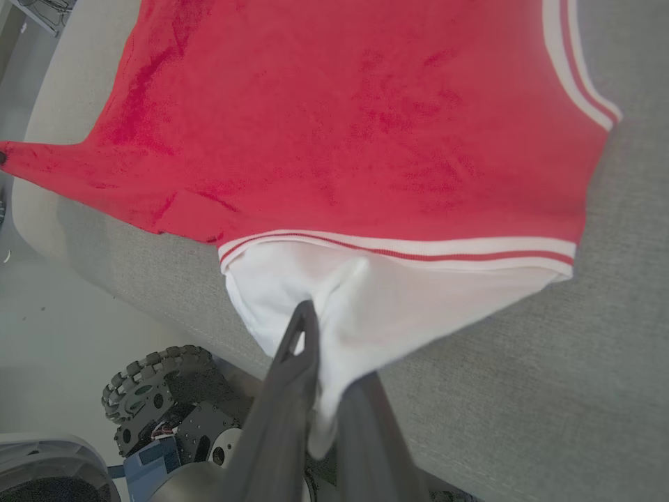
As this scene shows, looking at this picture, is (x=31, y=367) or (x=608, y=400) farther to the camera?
(x=31, y=367)

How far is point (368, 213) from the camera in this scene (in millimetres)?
178

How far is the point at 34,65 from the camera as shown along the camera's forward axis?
1.640 meters

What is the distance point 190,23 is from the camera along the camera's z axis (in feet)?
0.985

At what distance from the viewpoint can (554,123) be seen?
0.156 m

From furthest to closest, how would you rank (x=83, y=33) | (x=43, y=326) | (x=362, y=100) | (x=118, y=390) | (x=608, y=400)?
1. (x=43, y=326)
2. (x=118, y=390)
3. (x=83, y=33)
4. (x=362, y=100)
5. (x=608, y=400)

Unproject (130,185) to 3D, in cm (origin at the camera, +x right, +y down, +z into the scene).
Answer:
(-15.9, -5.1, 26.2)

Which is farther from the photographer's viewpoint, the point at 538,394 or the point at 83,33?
the point at 83,33

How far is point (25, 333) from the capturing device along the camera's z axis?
1380mm

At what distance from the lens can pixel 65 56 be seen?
0.444 meters

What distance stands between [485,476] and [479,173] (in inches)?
5.42

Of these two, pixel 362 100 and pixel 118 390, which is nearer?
pixel 362 100

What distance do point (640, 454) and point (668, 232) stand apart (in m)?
0.090

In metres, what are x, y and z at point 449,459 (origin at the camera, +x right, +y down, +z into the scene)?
(0.054, 0.099, 0.166)

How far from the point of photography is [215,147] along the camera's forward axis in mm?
249

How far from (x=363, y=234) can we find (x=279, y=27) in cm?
17.9

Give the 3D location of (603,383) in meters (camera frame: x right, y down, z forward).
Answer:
(0.112, 0.055, 0.146)

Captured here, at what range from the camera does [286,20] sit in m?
0.248

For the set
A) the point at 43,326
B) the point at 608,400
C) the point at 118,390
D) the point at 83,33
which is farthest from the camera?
the point at 43,326

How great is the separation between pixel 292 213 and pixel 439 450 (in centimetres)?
14.1

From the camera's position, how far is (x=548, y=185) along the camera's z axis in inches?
6.02

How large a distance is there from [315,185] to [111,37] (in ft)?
1.253

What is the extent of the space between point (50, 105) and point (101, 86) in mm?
129
